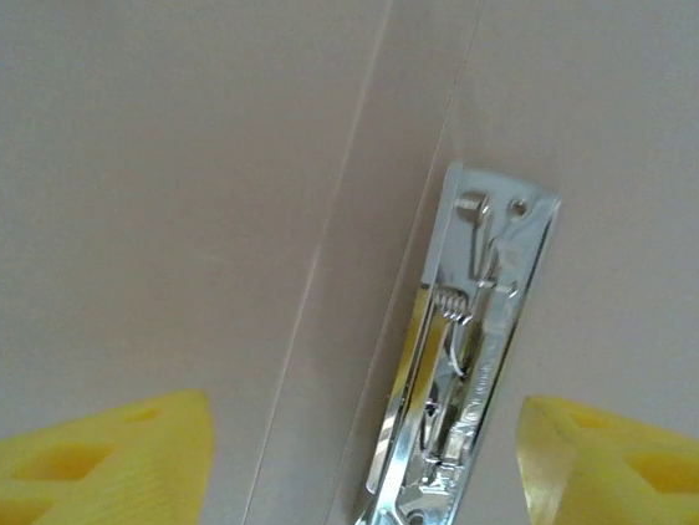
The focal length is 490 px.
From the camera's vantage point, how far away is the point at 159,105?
0.326ft

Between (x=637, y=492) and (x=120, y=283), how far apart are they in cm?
9.9

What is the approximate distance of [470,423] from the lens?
133 millimetres

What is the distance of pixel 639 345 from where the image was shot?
0.14 metres

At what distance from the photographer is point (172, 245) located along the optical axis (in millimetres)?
105

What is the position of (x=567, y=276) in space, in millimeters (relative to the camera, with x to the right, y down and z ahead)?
(60, 4, 133)

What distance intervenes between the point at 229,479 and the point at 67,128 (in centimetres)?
8.6

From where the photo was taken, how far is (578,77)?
122 millimetres

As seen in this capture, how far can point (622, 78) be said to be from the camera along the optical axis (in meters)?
0.12

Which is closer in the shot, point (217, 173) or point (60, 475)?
point (60, 475)

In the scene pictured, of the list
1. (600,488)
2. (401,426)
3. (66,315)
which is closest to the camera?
(600,488)

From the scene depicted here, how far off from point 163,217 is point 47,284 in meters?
0.03

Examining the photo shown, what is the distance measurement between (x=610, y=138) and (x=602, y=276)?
0.04 meters

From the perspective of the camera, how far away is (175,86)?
0.326ft

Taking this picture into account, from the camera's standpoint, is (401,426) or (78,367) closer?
(78,367)

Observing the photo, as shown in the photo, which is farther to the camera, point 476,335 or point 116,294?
point 476,335

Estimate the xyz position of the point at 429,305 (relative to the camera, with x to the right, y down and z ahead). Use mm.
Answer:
(20, 11, 123)

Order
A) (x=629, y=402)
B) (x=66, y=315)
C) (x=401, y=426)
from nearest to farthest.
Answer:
1. (x=66, y=315)
2. (x=401, y=426)
3. (x=629, y=402)

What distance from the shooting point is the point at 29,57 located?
0.09 m

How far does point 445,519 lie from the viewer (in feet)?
0.45

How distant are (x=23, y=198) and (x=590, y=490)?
4.38 inches

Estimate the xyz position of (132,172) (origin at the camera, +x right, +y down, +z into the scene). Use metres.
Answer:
(-0.044, -0.018, 0.101)
